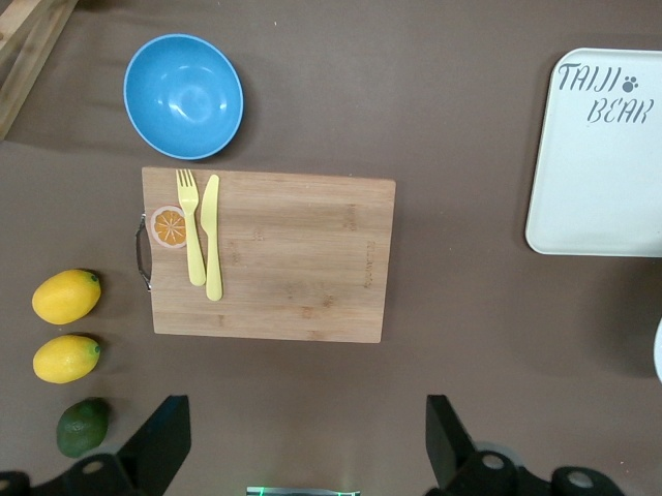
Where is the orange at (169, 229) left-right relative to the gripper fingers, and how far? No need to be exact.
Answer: 21 centimeters to the left
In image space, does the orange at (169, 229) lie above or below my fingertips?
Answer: above
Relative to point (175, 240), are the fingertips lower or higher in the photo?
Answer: lower
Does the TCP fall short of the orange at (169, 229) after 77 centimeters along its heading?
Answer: no
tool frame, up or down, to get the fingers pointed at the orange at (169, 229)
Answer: up
